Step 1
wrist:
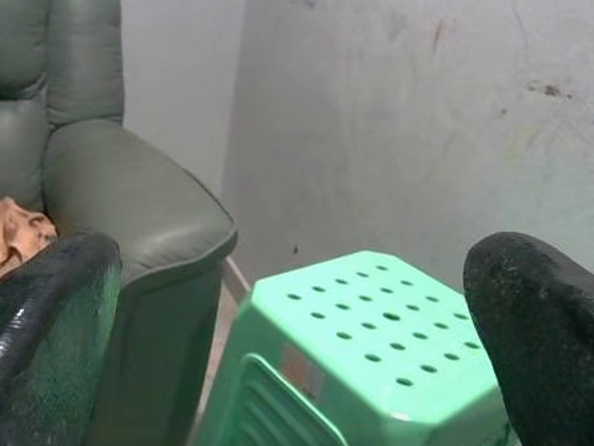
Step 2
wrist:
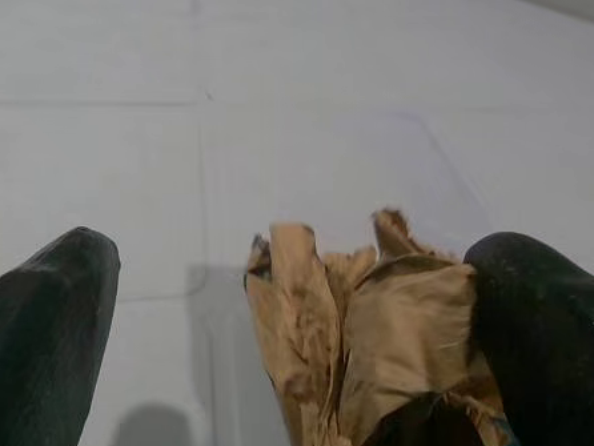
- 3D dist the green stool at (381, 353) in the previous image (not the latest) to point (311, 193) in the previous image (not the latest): 64 centimeters.
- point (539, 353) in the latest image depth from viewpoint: 8 centimeters.
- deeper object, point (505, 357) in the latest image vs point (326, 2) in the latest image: Point (326, 2) in the latest image.
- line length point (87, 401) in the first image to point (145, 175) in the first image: 84 centimeters.
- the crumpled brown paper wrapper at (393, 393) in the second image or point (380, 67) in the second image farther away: Point (380, 67) in the second image.
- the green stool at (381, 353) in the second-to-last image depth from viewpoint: 55 centimeters.
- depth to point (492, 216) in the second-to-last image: 77 centimeters.
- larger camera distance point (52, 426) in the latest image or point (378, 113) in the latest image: Point (378, 113) in the latest image.
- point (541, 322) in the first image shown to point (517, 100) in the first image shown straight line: 72 centimeters.
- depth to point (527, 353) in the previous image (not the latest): 8 centimeters.
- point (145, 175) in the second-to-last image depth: 88 centimeters.
